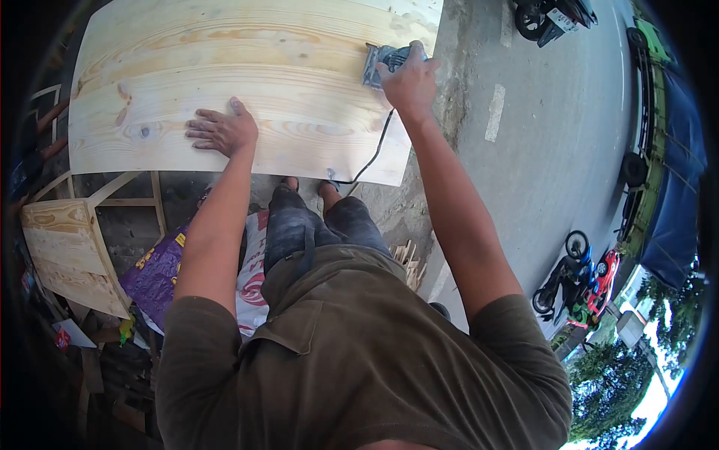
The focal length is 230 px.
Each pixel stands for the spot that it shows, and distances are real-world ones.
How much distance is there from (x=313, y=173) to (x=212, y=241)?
0.329m

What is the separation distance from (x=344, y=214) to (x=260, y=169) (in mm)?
363

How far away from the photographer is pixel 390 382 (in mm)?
169

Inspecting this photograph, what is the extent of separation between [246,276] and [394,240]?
1047 mm

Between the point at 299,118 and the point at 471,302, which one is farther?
the point at 299,118

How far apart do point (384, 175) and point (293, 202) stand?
1.047ft

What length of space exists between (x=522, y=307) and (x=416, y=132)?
29.5cm

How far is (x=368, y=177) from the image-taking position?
1.912 feet

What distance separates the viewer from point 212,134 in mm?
395

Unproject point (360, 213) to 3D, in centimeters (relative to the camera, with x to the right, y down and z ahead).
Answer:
(-0.6, -3.6, 80.5)

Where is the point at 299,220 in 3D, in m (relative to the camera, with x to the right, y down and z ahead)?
(-0.177, -0.009, 0.632)

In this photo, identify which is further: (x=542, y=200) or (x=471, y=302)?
(x=542, y=200)

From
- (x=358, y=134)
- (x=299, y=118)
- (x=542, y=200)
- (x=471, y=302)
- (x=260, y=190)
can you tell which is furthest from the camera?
(x=542, y=200)

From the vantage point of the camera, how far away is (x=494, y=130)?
140.3cm

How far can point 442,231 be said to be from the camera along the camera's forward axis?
329 mm

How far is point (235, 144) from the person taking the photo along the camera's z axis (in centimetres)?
40.7

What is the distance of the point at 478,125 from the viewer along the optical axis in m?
1.375

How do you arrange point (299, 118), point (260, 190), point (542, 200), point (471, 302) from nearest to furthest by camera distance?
point (471, 302) < point (299, 118) < point (260, 190) < point (542, 200)

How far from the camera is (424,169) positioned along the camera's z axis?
34.7cm

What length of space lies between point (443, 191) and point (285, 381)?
30.9cm

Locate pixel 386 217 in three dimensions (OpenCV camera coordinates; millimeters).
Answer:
(161, -44, 1537)

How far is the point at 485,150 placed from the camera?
1.471m
